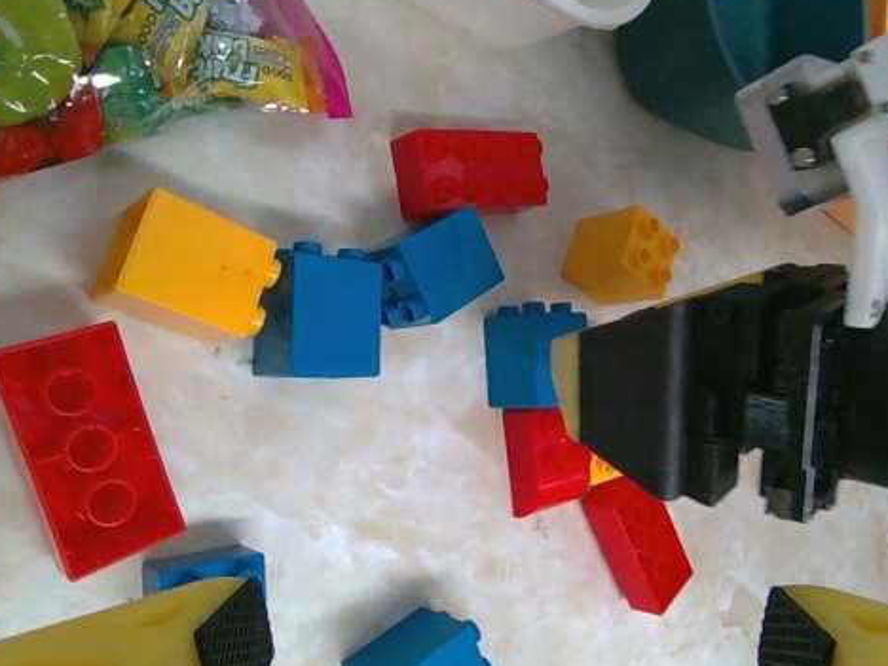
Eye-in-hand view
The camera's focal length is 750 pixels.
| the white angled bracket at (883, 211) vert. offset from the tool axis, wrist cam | 18 mm up |
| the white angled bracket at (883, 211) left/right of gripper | right |
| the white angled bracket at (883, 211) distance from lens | 196 mm |
